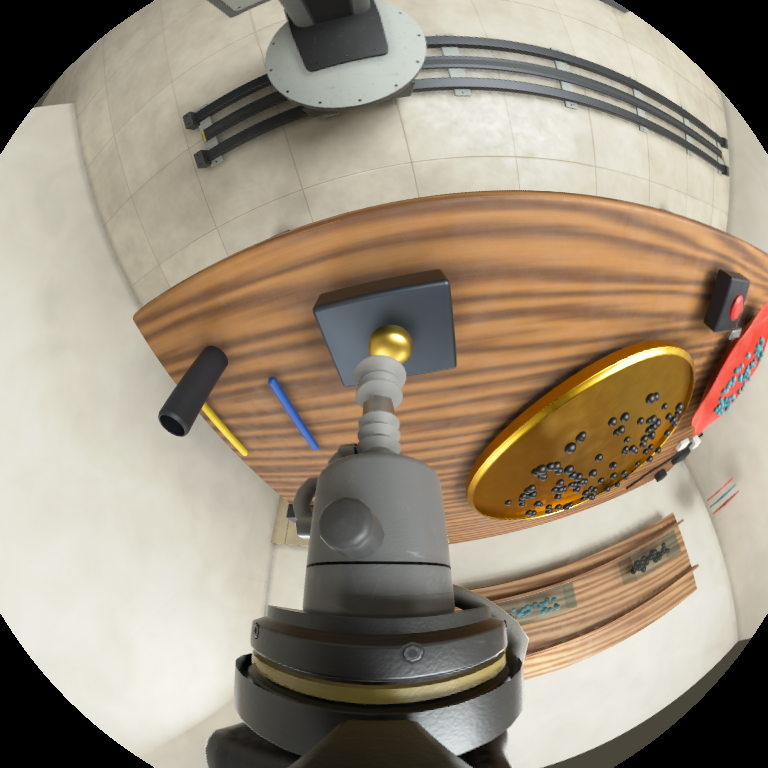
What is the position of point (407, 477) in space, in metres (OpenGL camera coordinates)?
(0.006, -0.024, -0.066)

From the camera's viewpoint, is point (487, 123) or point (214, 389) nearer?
point (214, 389)

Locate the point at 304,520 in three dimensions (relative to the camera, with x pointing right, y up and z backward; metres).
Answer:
(-0.025, -0.043, -0.075)

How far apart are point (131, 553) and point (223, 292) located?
54.02 inches

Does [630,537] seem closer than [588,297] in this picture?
No

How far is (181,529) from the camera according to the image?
1043mm

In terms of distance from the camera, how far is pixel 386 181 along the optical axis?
0.764m

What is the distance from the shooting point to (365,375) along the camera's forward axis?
0.114 meters

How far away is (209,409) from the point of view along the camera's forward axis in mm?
466

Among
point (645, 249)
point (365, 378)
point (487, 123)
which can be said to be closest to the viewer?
point (365, 378)

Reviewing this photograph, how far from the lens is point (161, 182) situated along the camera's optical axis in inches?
24.73

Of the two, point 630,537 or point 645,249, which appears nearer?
point 645,249

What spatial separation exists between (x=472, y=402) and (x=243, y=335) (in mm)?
400

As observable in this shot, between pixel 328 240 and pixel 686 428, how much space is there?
146.1 centimetres

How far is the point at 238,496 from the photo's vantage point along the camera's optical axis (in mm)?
1620

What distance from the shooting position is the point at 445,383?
0.435 m

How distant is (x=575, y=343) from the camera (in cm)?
37.6

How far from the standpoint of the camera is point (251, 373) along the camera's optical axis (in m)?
0.417

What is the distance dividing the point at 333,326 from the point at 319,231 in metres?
0.118

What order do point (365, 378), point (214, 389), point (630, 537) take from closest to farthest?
point (365, 378) < point (214, 389) < point (630, 537)

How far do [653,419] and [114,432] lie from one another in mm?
1946

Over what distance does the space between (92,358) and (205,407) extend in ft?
3.336

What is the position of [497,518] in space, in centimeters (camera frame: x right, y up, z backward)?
(39.7, -47.0, -80.4)
